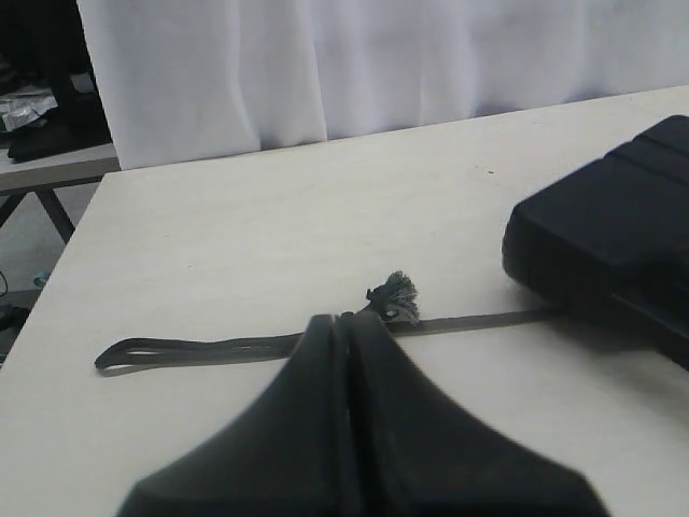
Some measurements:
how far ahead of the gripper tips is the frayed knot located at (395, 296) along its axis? Still 24.4 cm.
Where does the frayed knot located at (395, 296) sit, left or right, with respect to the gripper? My answer: right.
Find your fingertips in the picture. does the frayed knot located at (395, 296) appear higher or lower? The frayed knot located at (395, 296) is higher in the picture.
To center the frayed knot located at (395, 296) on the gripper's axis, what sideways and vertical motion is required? The gripper should go 3.7 cm to the right and 10.6 cm down.
